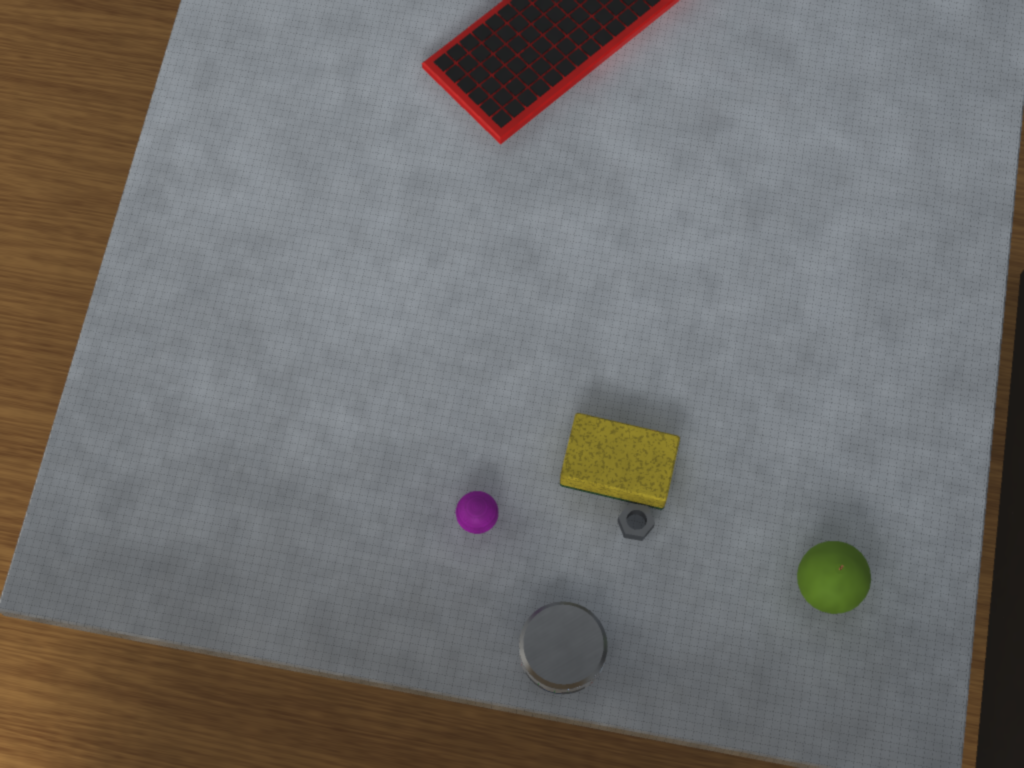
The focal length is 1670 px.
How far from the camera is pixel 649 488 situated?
5.418 feet

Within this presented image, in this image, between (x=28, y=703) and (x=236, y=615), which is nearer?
(x=236, y=615)

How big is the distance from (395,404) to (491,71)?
39.6 centimetres

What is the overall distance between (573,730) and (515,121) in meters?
1.055

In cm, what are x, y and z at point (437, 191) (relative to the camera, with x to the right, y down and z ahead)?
(-8.1, -20.8, 180.4)

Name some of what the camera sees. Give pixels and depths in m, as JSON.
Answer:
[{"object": "can", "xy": [562, 647], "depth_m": 1.596}, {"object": "sponge", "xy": [619, 461], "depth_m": 1.661}]

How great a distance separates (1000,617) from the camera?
248.5 centimetres

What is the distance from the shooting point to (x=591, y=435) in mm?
1671

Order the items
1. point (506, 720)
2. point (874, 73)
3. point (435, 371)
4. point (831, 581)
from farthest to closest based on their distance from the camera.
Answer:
point (506, 720)
point (874, 73)
point (435, 371)
point (831, 581)

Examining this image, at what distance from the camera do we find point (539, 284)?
176.6 cm

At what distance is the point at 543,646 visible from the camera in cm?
159.6

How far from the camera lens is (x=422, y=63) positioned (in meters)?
1.846

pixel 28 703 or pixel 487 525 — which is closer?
pixel 487 525

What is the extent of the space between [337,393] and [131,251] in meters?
0.277

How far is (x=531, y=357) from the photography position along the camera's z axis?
173.7cm

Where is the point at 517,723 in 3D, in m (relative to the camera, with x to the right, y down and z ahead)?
(0.008, 0.508, 2.499)

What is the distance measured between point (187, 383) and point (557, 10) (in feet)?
1.918

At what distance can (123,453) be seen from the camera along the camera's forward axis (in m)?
1.700
